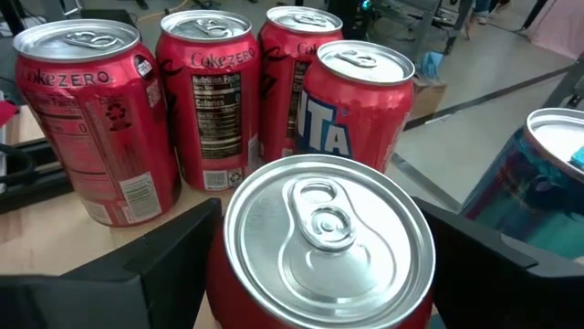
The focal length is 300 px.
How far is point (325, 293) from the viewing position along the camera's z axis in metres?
0.065

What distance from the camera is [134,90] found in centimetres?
15.1

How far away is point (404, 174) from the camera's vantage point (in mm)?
1573

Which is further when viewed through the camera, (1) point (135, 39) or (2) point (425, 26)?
(2) point (425, 26)

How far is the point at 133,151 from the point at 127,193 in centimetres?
3.1

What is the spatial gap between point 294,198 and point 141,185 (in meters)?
0.139

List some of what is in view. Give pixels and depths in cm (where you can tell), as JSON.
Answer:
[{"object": "shelf", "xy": [186, 209]}, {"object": "red can", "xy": [329, 239], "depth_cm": 7.2}, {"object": "blue can", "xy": [547, 174], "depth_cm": 9.2}, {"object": "Fanta can", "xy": [359, 109], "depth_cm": 14.9}]

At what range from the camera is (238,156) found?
217 mm

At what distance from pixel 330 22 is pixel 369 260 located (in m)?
0.182

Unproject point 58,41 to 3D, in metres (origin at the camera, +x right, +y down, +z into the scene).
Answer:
(-0.115, -0.060, 0.146)

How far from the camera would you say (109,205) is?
183mm

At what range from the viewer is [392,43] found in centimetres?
273.7

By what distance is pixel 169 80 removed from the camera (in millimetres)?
171

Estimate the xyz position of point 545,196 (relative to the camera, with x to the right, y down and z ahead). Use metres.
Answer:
(0.082, 0.011, 0.093)

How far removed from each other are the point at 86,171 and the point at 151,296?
136 mm

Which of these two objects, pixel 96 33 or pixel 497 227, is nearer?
pixel 497 227

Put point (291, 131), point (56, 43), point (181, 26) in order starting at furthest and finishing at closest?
point (291, 131) → point (181, 26) → point (56, 43)

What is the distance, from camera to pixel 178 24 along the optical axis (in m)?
0.176
